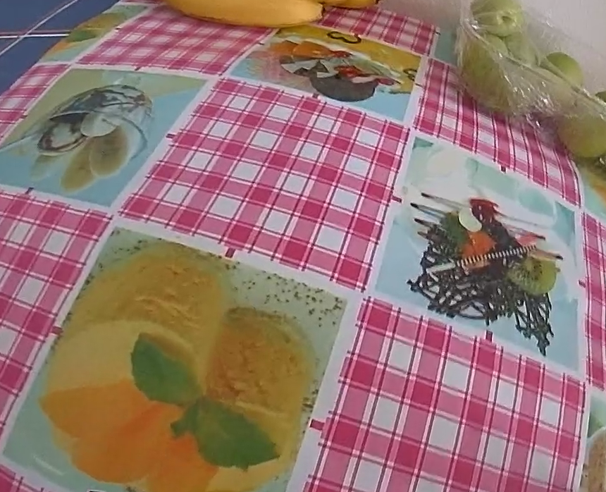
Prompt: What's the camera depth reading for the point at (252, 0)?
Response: 30.9 cm from the camera.

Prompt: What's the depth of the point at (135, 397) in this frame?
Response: Roughly 15.2 cm.

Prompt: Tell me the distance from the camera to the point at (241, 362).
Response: Estimated at 16.5 cm.

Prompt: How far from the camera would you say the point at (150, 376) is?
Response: Around 15.7 cm.

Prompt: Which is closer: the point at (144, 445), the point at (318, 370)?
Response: The point at (144, 445) is in front.

